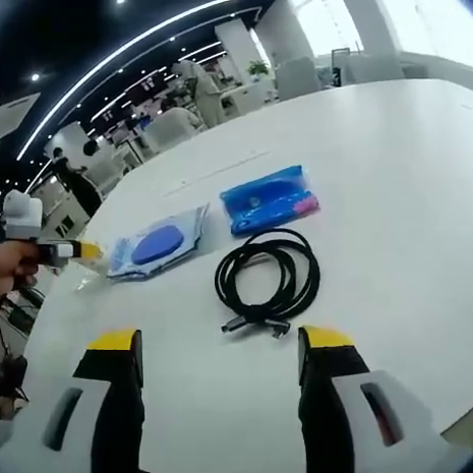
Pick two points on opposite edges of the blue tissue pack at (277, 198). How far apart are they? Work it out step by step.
Actual size ≈ 12.0 cm
Edges: (228, 216), (306, 188)
Size in the image = sqrt((306 - 228)^2 + (216 - 188)^2) = 83 px
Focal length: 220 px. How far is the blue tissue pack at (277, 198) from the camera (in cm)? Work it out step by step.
Depth = focal length * actual size / size in the image = 220 * 12.0 / 83 = 31.8 cm
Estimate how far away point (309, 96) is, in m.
0.803
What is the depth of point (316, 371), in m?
0.065
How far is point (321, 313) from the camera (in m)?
0.172
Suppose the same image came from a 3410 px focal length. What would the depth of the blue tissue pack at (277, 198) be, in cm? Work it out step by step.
Depth = focal length * actual size / size in the image = 3410 * 12.0 / 83 = 493.0 cm
